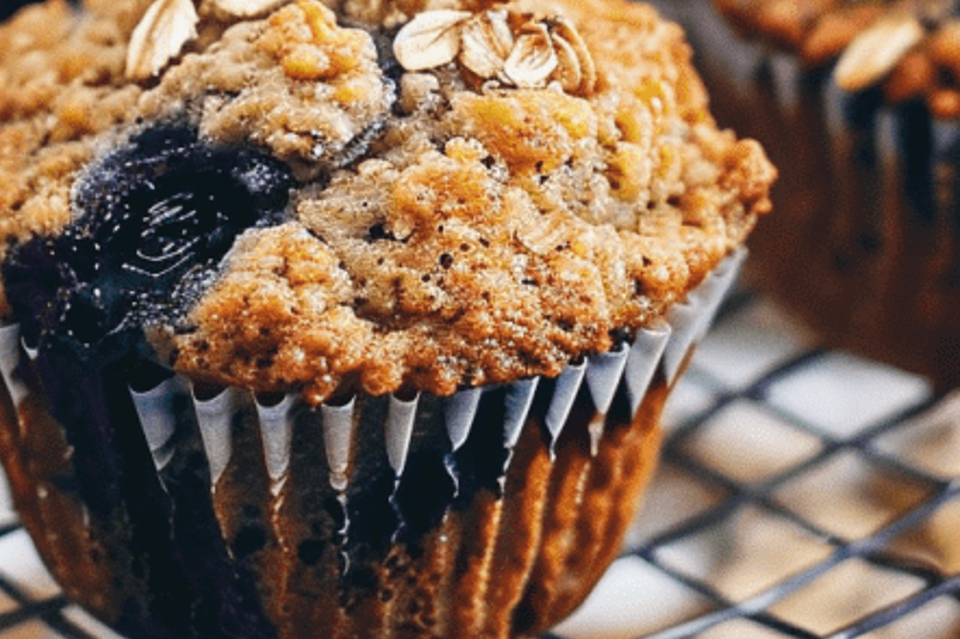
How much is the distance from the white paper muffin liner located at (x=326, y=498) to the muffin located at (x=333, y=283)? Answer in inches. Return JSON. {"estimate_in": 0.8}
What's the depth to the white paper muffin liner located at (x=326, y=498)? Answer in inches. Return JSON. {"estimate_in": 11.9}
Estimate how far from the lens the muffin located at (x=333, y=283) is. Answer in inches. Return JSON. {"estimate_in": 11.6}
